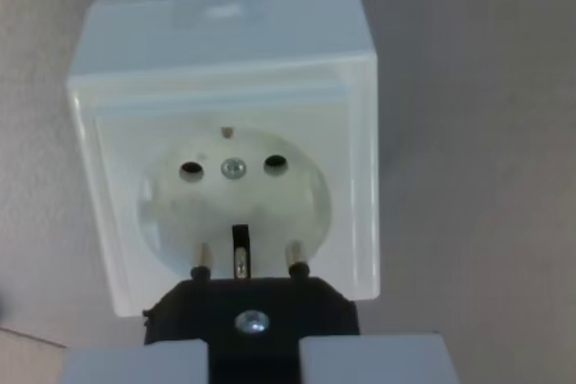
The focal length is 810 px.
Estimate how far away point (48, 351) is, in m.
0.249
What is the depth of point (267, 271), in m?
0.180
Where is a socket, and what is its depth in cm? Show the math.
Position in the image: (223, 103)
Endpoints: (84, 157), (375, 136)
Apparent size = sqrt((375 - 84)^2 + (157 - 136)^2) = 292 px
Real size ≈ 5.7 cm
Depth = focal length * real size / apparent size = 810 * 5.7 / 292 = 15.8 cm
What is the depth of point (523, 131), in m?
0.209
